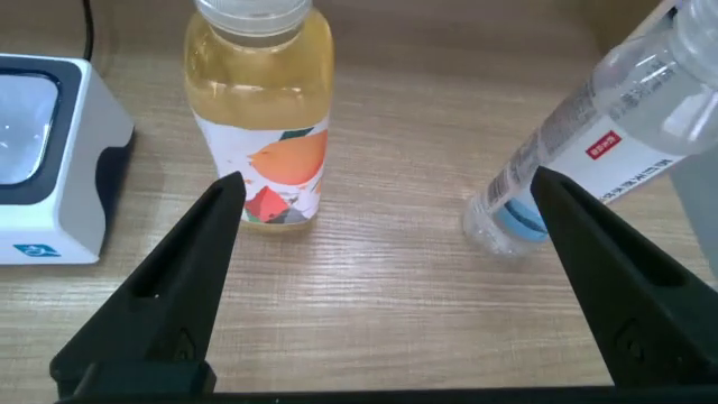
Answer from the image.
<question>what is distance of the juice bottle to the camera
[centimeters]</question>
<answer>Roughly 15.7cm</answer>
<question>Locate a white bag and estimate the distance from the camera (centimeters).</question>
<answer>There isn't a white bag in this view.</answer>
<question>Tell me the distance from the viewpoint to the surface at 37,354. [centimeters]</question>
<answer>Roughly 21.7cm</answer>
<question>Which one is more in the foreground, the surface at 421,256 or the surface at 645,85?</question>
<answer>The surface at 645,85</answer>
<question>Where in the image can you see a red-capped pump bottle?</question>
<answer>I can't find the red-capped pump bottle in this picture.</answer>
